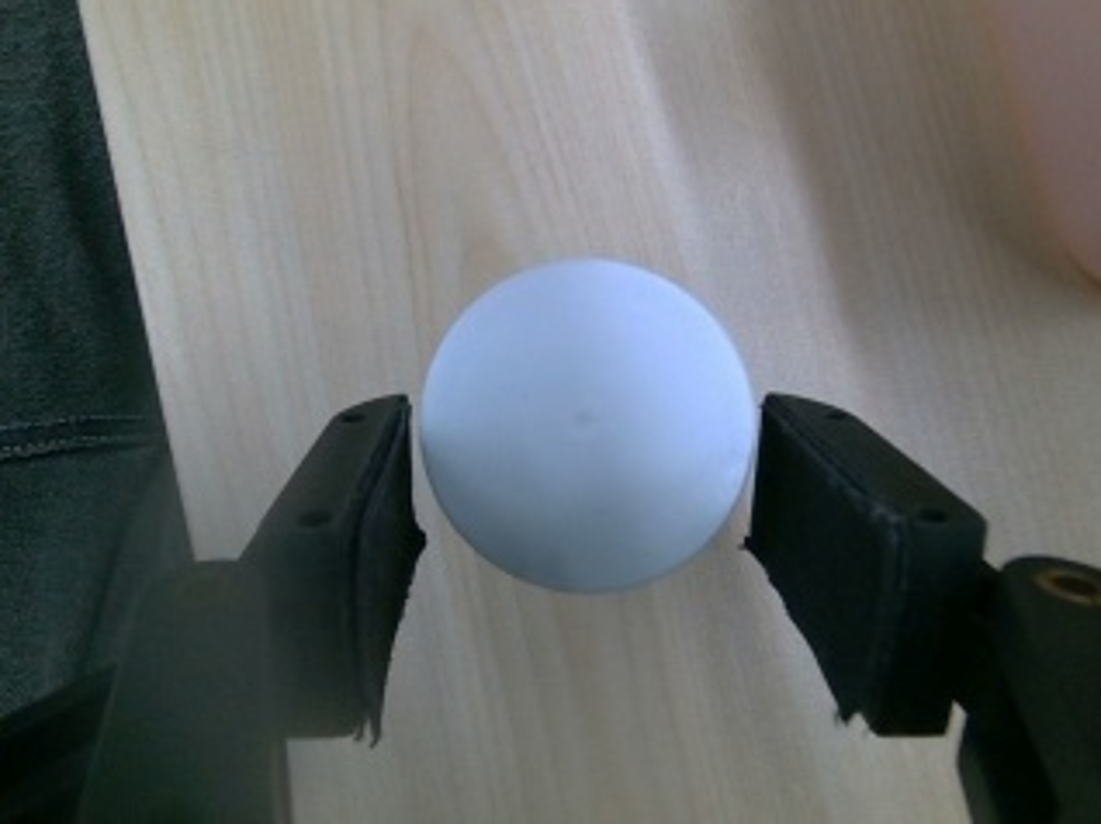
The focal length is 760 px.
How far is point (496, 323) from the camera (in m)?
0.08
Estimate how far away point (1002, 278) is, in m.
0.14
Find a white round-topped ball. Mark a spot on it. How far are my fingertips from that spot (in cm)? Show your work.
Where the fingertips would meet: pixel (577, 451), depth: about 11.2 cm
White round-topped ball: pixel (586, 396), depth: about 8.2 cm
Forward = object depth - fingertip depth = 8.2 - 11.2 = -3.0 cm
Right of the fingertips: about -0.1 cm
Down from the fingertips: about -0.8 cm
Distance = sqrt(forward^2 + right^2 + down^2) = sqrt((-3.0)^2 + (-0.1)^2 + (-0.8)^2) = 3.1 cm
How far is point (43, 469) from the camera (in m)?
0.24
